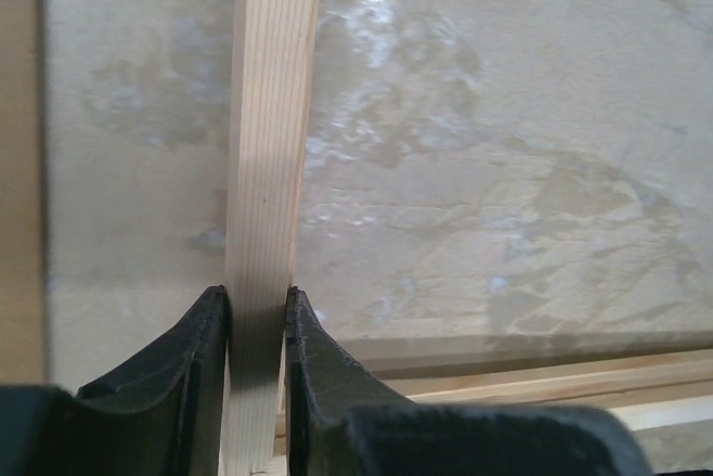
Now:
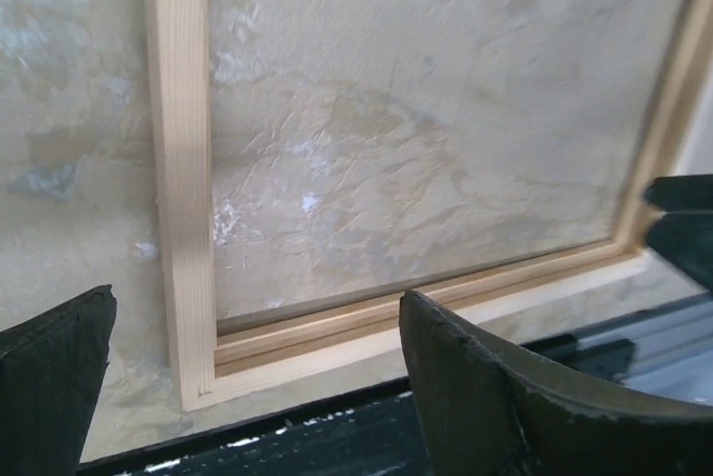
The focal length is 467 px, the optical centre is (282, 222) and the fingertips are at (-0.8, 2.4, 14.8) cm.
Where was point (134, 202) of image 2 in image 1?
[311, 267]
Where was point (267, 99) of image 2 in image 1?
[473, 168]
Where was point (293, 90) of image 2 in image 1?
[504, 159]
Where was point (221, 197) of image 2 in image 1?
[402, 270]
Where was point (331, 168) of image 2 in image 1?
[530, 248]
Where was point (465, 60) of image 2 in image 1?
out of view
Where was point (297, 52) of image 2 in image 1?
[519, 117]
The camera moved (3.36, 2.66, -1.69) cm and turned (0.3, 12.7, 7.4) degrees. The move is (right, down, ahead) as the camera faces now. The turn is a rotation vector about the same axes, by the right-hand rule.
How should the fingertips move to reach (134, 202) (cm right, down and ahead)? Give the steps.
In image 1: (311, 267)
Lens distortion: small
Without the rotation = (311, 267) rotated by (-0.3, -12.7, -7.4) degrees = (213, 273)
Parallax in x = 213 - 134 = 79 px
Pixels from centre = 213 - 282 = -69 px
Depth = (focal length * move right - pixels from centre * move ahead) / parallax = (467 * 3.36 - (-69) * (-1.69)) / 79 = (1569.12 - 116.61) / 79 = 1452.51 / 79 = 18.4 cm
Right of the camera = (x - centre x) * depth / focal length = (134 - 282) * 18.4 / 467 = -5.8 cm
Down from the camera = (y - centre y) * depth / focal length = (202 - 222) * 18.4 / 467 = -0.8 cm
From the fingertips = (right, down, depth) - fingertips = (-5.8, -0.8, 18.4) - (-0.8, 2.4, 14.8) = (-5.0, -3.2, 3.6) cm
Would closing now pinch that exact spot? no
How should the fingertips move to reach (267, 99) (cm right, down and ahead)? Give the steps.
In image 1: (473, 168)
Lens distortion: small
Without the rotation = (473, 168) rotated by (-0.3, -12.7, -7.4) degrees = (353, 157)
Parallax in x = 353 - 267 = 86 px
Pixels from centre = 353 - 282 = 71 px
Depth = (focal length * move right - pixels from centre * move ahead) / parallax = (467 * 3.36 - 71 * (-1.69)) / 86 = (1569.12 - (-119.99)) / 86 = 1689.11 / 86 = 19.6 cm
Right of the camera = (x - centre x) * depth / focal length = (267 - 282) * 19.6 / 467 = -0.6 cm
Down from the camera = (y - centre y) * depth / focal length = (99 - 222) * 19.6 / 467 = -5.2 cm
From the fingertips = (right, down, depth) - fingertips = (-0.6, -5.2, 19.6) - (-0.8, 2.4, 14.8) = (0.2, -7.6, 4.8) cm
Would closing now pinch that exact spot? no
